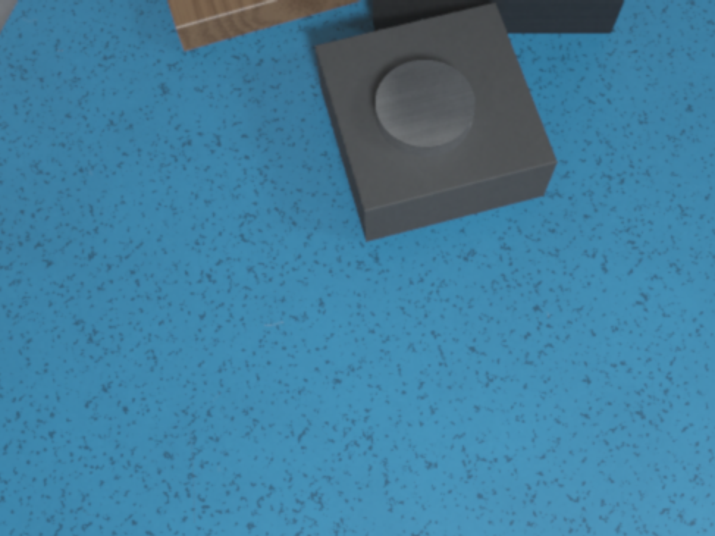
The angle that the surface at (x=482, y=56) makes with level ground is 0°.
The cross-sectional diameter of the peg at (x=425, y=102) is 3.8 centimeters.
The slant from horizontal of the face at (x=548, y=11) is 90°.
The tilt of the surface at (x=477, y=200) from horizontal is 90°.
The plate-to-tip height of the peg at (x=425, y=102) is 0.8 centimeters.
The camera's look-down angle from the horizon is 69°.
